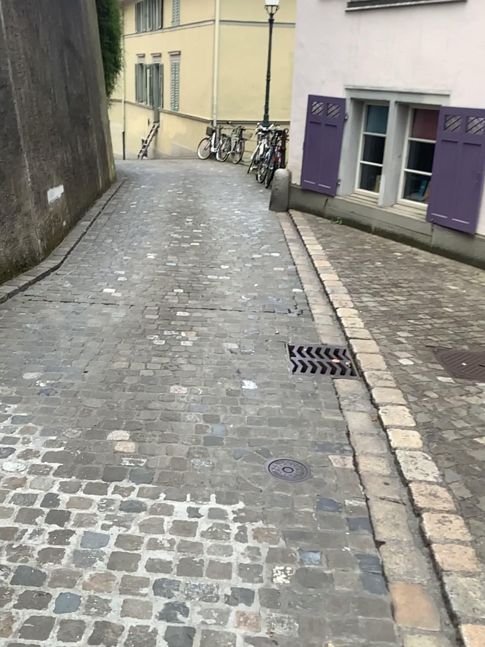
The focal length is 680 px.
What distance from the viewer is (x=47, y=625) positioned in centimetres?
189

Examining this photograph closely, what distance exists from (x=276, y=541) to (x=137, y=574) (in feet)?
1.61

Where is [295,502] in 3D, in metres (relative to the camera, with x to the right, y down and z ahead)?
(0.20, 0.67, 2.57)

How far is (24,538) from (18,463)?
493 millimetres

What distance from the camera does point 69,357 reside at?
3793 millimetres

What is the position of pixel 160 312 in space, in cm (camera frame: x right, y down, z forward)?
(-56, -8, 466)

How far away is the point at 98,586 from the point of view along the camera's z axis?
2053 millimetres

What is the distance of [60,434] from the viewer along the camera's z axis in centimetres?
293

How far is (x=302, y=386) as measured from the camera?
3612mm

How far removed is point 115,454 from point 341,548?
1013 millimetres

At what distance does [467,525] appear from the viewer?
8.04 ft

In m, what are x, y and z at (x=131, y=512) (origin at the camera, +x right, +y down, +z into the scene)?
(-0.40, 0.67, 2.43)

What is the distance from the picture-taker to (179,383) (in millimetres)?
3556

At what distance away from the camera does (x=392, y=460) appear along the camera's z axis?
288 centimetres

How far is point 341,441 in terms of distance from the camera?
3049 millimetres
